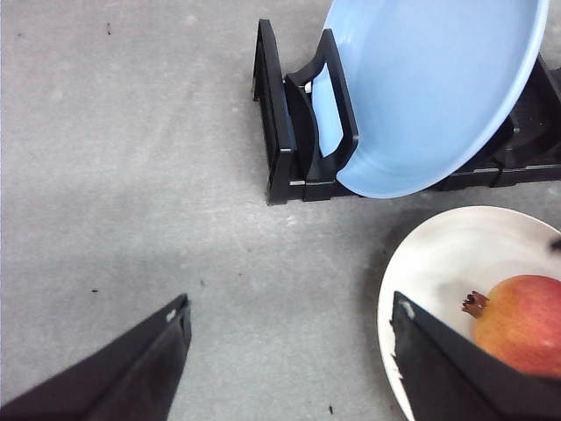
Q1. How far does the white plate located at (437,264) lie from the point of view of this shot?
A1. About 12.8 in

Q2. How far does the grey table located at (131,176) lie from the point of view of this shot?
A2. About 12.7 in

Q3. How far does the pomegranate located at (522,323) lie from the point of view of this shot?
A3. About 9.7 in

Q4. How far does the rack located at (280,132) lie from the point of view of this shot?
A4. About 10.6 in

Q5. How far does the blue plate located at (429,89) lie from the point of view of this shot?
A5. About 10.9 in

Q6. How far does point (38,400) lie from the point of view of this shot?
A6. About 2.8 in

